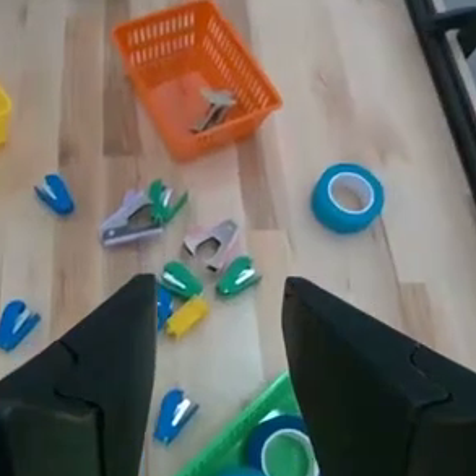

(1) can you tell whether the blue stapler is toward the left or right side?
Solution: left
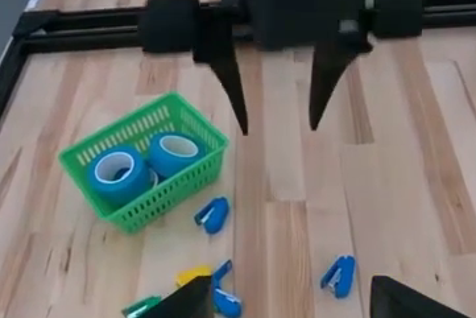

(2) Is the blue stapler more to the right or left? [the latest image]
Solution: right
